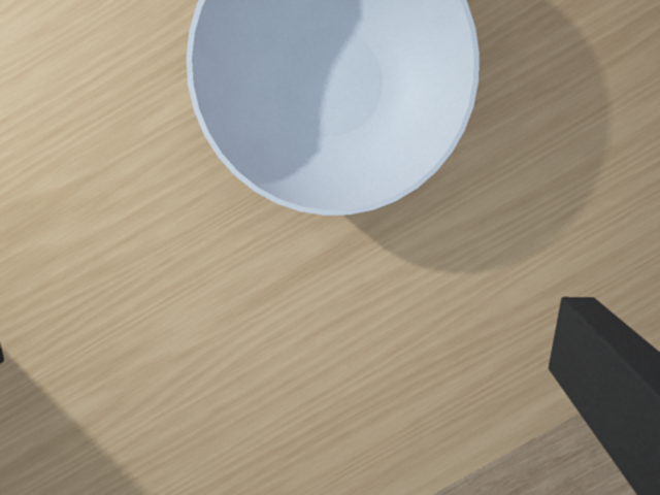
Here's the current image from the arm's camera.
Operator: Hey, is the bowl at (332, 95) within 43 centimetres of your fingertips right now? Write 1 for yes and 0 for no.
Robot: 1
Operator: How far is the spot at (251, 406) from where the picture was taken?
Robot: Around 37.7 centimetres
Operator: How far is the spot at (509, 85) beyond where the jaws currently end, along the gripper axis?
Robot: Around 27.7 centimetres
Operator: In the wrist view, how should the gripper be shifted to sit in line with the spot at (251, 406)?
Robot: Left: 4.8 centimetres, down: 18.9 centimetres
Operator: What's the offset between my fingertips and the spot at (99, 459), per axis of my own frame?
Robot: Left: 16.0 centimetres, down: 22.7 centimetres, forward: 21.3 centimetres
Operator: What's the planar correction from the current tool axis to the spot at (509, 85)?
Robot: Right: 13.2 centimetres, up: 3.4 centimetres
